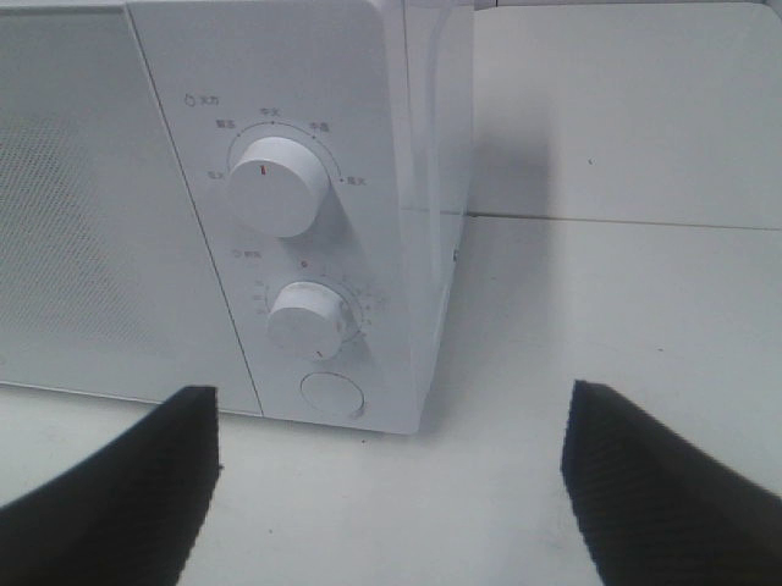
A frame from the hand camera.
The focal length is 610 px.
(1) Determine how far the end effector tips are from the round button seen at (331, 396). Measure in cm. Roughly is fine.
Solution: Around 22 cm
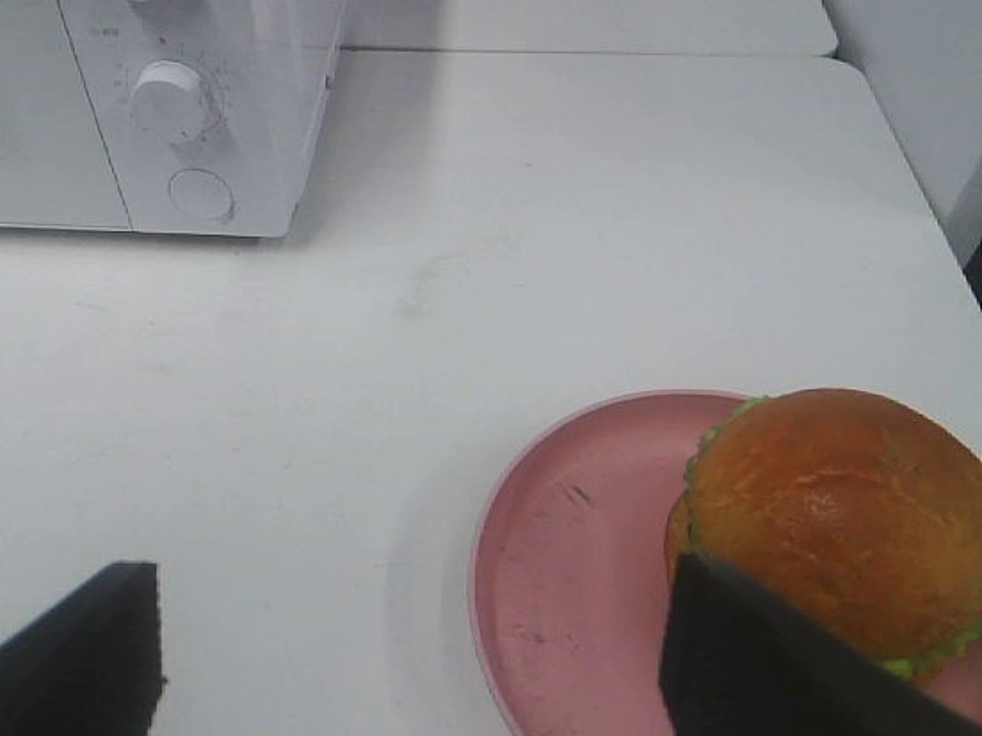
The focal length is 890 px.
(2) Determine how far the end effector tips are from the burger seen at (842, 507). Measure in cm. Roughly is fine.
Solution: Around 22 cm
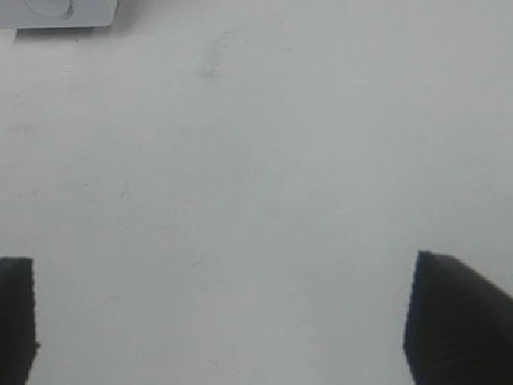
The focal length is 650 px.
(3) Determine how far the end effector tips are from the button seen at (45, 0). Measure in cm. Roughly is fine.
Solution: Around 42 cm
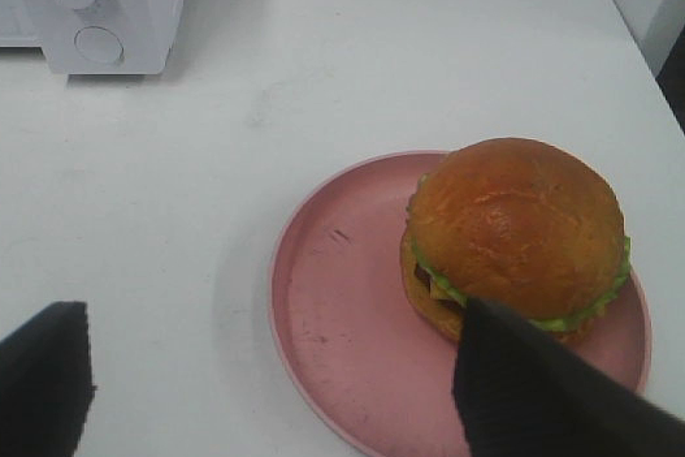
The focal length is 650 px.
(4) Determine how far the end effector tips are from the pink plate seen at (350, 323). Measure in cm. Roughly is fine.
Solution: Around 27 cm
